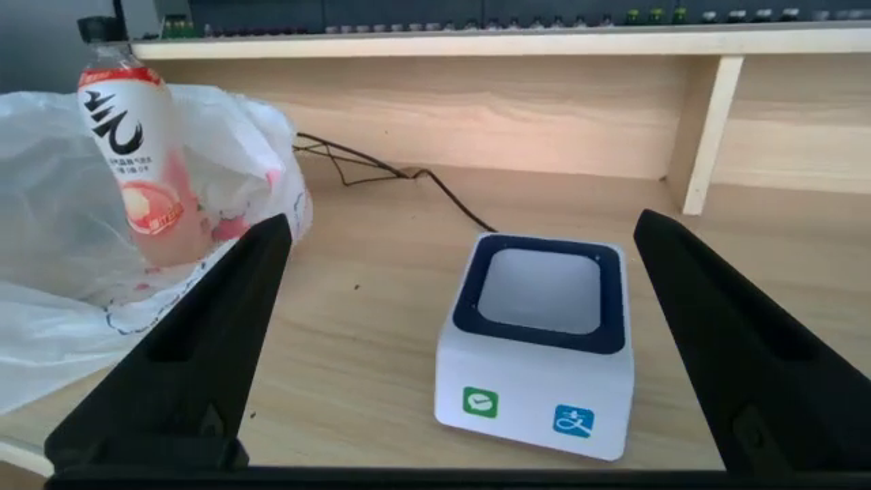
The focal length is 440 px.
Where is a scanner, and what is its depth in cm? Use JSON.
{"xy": [536, 346], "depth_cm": 21.0}
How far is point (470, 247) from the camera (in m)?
0.41
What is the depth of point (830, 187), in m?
0.47
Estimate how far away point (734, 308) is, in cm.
8.5
